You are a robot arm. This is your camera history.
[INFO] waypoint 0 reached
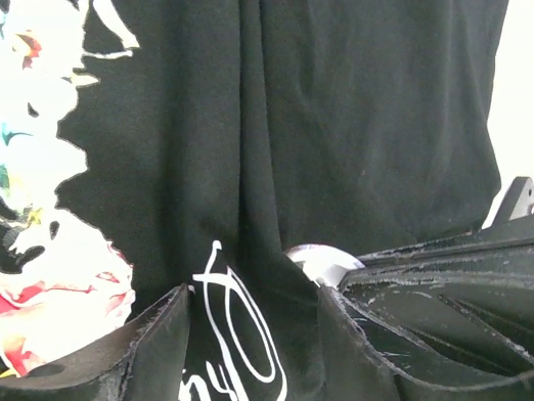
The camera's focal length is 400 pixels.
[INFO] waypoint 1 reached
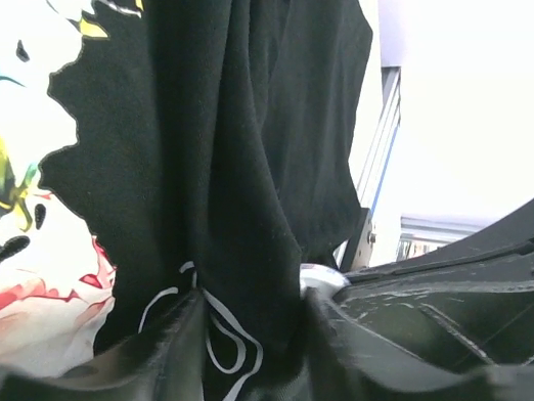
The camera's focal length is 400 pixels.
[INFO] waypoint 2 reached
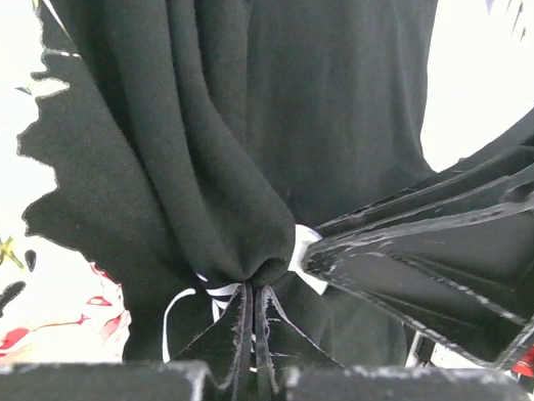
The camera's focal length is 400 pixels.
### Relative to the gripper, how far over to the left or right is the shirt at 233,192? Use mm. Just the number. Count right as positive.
-7

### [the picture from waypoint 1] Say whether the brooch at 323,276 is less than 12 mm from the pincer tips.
nope

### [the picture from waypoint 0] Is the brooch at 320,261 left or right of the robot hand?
right

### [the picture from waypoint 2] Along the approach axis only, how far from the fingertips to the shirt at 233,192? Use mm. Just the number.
24

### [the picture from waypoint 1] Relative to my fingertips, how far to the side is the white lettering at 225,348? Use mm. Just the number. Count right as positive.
-10

